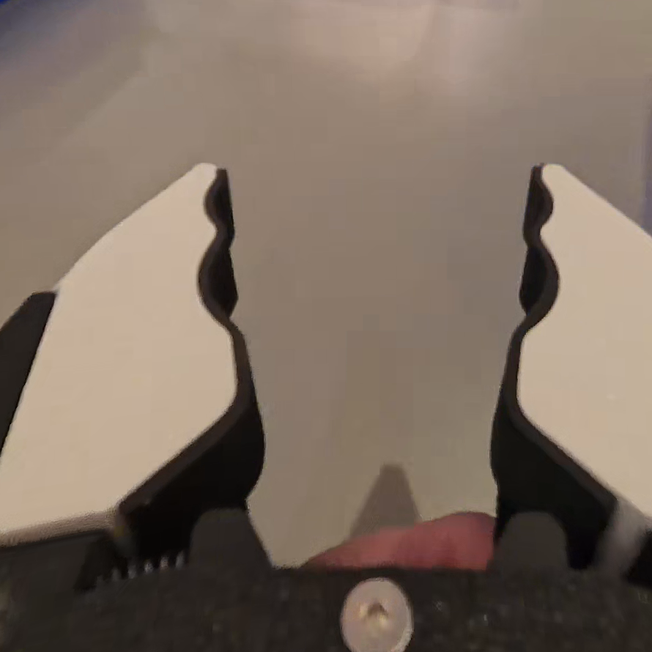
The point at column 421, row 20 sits 36 cm from the camera.
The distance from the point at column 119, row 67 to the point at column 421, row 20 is 19 cm.
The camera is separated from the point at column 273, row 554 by 19 cm.
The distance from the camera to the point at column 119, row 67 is 33 cm.
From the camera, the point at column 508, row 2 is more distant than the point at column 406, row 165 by 10 cm.
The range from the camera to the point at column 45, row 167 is 28 cm.
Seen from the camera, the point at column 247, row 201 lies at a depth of 27 cm.
